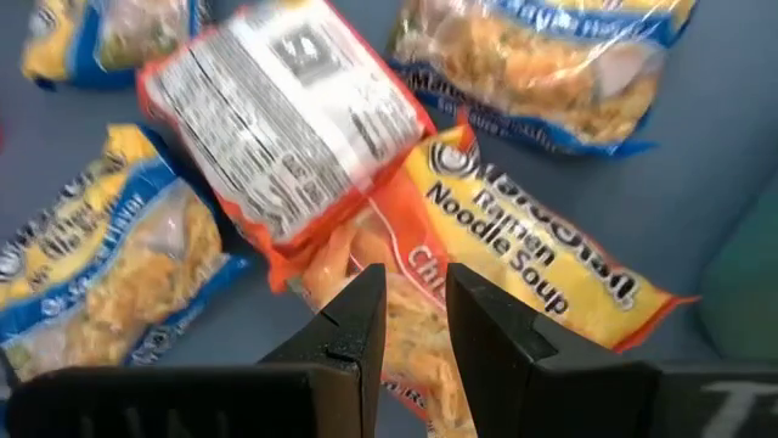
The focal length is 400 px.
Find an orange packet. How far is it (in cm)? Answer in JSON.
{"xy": [511, 263], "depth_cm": 15.5}
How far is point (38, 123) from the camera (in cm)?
25.8
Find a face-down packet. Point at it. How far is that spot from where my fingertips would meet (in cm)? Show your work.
Where the fingertips would meet: pixel (424, 283), depth ≈ 10.9 cm
Face-down packet: pixel (292, 134), depth ≈ 18.5 cm
Ahead = object depth - fingertip depth = 18.5 - 10.9 = 7.6 cm
Right of the fingertips ≈ -5.4 cm
Down from the fingertips ≈ -5.7 cm
Total distance = sqrt(ahead^2 + right^2 + down^2) = sqrt(7.6^2 + (-5.4)^2 + (-5.7)^2) = 10.9 cm
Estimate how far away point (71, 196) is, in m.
0.21
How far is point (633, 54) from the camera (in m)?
0.18
